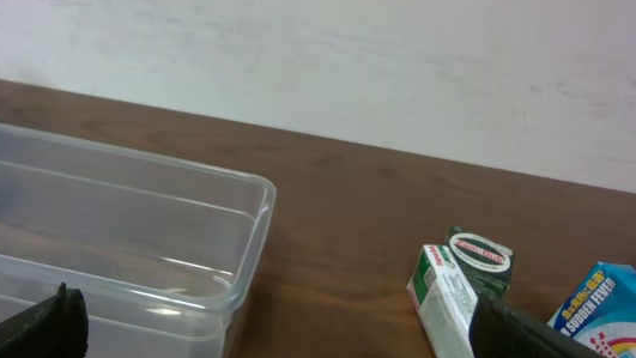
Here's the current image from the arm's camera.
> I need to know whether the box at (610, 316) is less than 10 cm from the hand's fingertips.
No
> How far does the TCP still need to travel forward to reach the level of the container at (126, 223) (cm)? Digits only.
21.6
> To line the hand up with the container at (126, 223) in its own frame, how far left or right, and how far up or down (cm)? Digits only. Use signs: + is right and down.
-13.2, 10.0
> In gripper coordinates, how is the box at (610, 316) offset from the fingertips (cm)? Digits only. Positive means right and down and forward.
20.7, 10.5, 11.4
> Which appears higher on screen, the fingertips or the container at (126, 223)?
The container at (126, 223)
